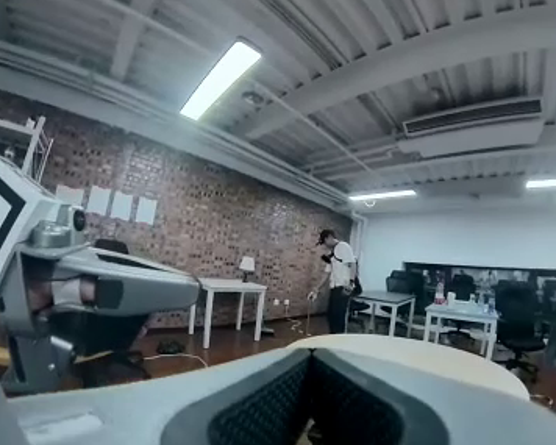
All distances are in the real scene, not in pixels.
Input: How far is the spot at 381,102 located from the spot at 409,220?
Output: 9.9 ft
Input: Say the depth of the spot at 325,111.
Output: 8.9 ft
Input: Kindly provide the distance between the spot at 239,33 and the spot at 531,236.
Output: 16.8 ft
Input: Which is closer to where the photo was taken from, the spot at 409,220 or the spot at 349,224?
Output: the spot at 409,220
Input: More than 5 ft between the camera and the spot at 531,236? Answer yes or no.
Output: yes
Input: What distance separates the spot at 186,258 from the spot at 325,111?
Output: 8.4 ft
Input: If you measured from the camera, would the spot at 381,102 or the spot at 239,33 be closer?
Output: the spot at 239,33
